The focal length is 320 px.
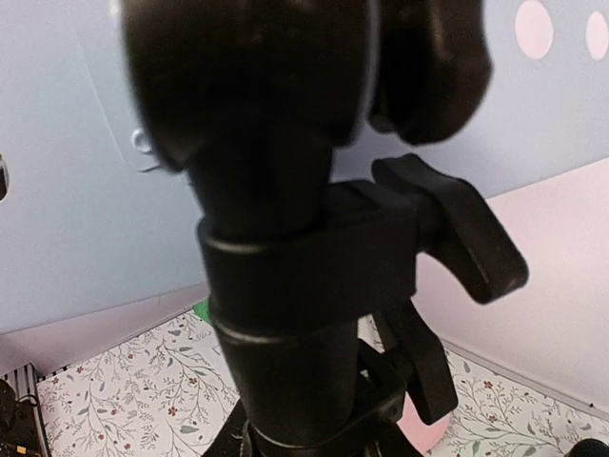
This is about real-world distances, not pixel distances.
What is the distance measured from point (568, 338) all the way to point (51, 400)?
3.173ft

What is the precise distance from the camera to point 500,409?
42.3cm

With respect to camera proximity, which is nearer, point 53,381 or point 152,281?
point 152,281

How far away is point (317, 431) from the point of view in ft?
0.195

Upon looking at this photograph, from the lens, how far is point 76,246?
90mm

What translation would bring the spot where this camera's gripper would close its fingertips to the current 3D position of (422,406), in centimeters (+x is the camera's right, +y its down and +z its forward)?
(2.9, -0.6, -2.2)

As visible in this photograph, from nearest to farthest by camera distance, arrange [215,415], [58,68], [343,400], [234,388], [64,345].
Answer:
[343,400] → [58,68] → [215,415] → [234,388] → [64,345]

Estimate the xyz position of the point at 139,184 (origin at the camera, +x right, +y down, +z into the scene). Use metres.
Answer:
(-0.051, -0.013, 0.091)

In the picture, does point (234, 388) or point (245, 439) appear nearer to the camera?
point (245, 439)

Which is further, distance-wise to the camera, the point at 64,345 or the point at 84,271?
the point at 64,345

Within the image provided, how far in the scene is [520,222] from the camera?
17.45 inches

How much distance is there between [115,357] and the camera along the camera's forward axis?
0.566 meters

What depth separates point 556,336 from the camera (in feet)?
1.415

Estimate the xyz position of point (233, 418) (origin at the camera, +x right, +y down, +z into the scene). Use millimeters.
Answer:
(-18, 48, 70)

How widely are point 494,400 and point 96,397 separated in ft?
2.379

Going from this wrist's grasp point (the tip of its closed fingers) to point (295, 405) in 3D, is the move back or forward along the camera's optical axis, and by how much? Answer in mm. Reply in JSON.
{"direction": "back", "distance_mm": 38}

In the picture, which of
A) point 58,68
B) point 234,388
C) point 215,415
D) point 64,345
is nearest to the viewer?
point 58,68

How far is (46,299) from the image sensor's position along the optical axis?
0.090 m

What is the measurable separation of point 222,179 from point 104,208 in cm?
7.1

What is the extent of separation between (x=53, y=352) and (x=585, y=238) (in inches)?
41.71

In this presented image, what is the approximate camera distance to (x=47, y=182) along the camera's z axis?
85 mm

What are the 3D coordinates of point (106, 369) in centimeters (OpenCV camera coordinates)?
(-40.8, 29.2, 53.3)

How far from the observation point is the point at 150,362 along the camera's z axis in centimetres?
56.4

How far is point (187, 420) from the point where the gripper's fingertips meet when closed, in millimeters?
491

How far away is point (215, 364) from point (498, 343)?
21.62 inches

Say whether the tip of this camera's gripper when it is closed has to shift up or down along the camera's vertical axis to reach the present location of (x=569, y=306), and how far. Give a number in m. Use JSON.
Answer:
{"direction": "down", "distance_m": 0.079}

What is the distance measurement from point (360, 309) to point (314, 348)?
0.034 ft
